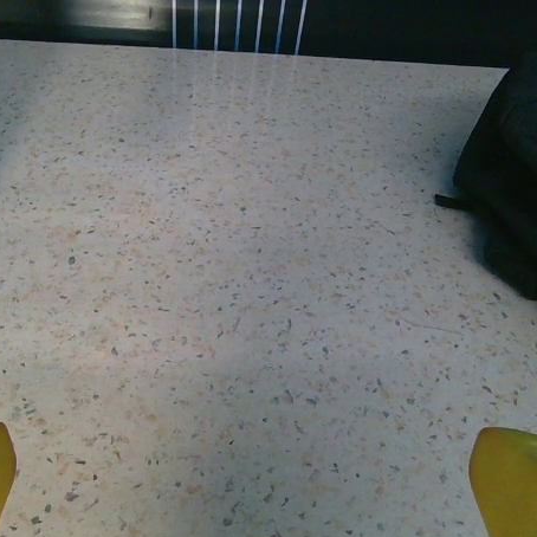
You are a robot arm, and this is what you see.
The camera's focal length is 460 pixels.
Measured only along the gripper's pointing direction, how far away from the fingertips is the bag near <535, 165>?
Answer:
155 mm
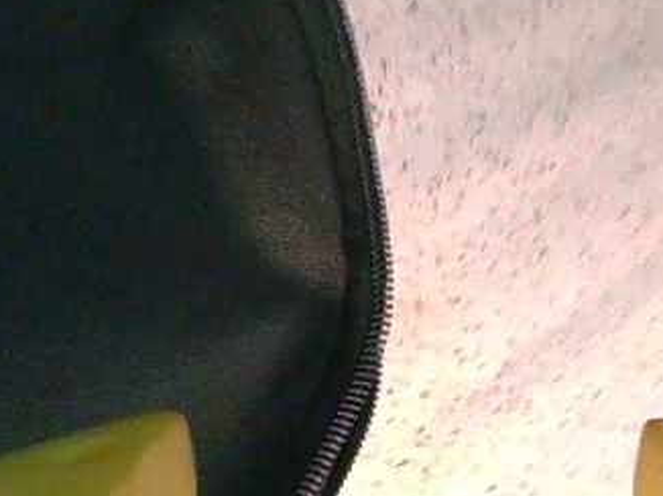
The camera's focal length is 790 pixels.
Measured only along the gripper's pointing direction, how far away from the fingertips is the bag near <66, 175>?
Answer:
63 mm
